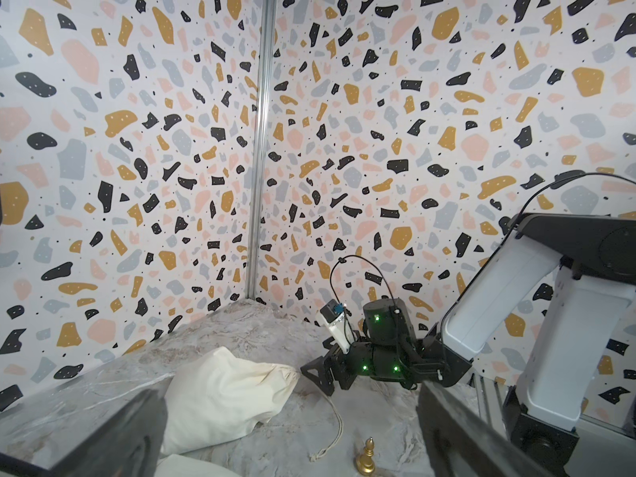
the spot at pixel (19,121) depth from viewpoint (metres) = 0.392
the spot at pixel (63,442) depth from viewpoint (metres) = 0.365
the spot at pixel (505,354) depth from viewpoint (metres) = 0.694
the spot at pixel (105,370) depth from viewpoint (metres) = 0.518
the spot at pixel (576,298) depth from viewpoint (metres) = 0.353
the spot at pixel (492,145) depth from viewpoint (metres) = 0.689
